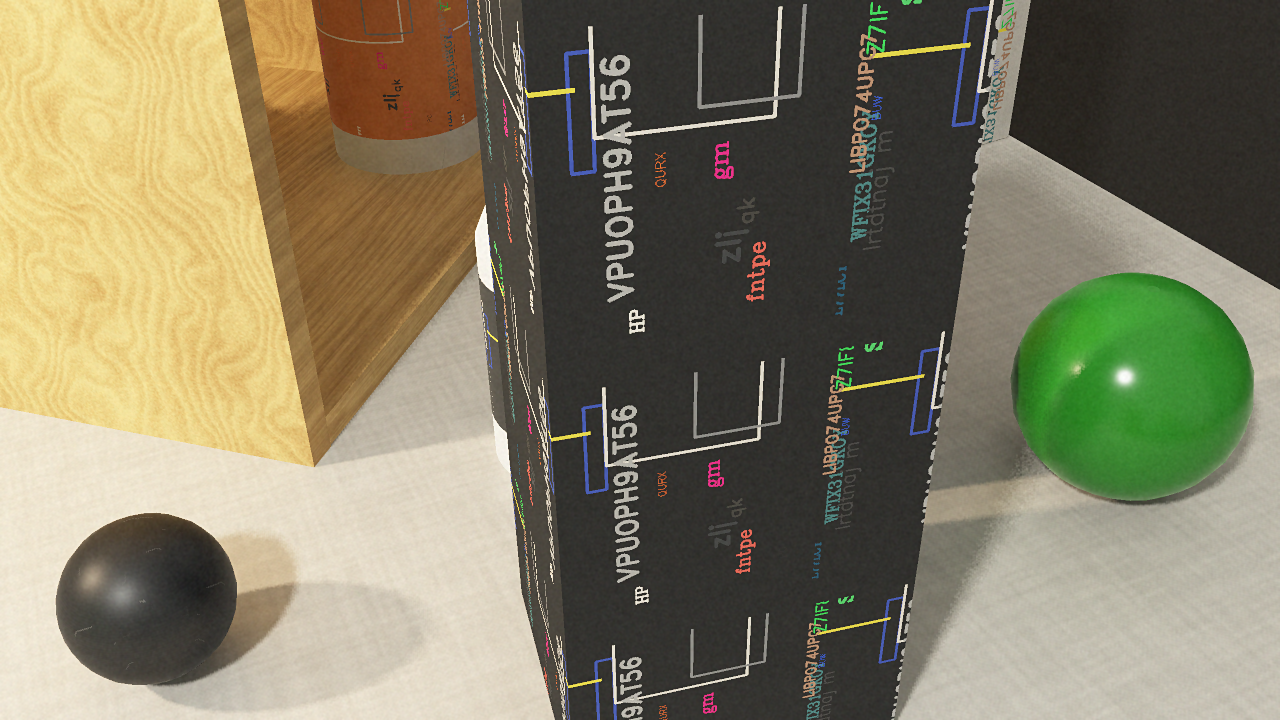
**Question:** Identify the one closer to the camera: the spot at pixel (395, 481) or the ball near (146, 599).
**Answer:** The ball near (146, 599)

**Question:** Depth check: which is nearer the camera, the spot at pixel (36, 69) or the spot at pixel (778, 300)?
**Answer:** The spot at pixel (778, 300)

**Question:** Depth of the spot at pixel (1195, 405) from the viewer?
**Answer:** 31 centimetres

